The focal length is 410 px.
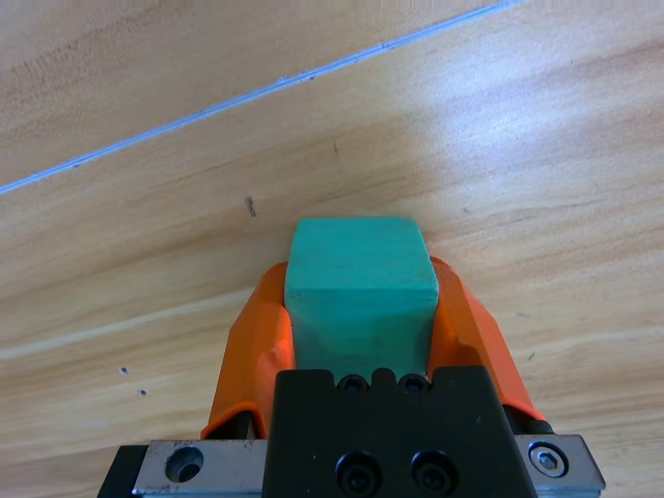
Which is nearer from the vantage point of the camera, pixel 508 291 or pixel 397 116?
pixel 397 116

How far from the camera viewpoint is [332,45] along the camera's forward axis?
11.3 cm

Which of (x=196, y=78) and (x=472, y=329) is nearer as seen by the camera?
(x=472, y=329)

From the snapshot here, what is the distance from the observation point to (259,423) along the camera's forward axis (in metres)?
0.084

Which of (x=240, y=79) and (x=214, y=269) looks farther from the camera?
(x=214, y=269)

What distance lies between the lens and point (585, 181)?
0.129 m

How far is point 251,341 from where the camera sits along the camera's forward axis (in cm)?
9.9

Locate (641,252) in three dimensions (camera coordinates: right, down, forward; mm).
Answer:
(109, 0, 141)

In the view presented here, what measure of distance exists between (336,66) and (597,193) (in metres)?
0.092

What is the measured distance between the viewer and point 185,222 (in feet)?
0.481

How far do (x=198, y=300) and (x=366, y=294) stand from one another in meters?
0.088

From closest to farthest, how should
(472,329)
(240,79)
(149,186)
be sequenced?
1. (472,329)
2. (240,79)
3. (149,186)

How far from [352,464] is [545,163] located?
0.109 meters

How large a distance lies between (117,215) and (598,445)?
0.792ft

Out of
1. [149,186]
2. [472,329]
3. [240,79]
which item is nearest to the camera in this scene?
[472,329]

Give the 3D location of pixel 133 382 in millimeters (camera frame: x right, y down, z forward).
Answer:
(-95, 63, 196)

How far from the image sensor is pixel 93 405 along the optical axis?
0.679ft

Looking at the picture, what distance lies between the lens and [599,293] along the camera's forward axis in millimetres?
151

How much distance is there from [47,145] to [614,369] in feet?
0.769

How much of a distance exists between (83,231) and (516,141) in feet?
0.505

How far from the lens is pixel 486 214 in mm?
138

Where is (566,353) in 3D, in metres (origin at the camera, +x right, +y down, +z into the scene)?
(0.098, 0.042, 0.168)

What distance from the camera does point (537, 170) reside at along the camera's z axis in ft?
0.421
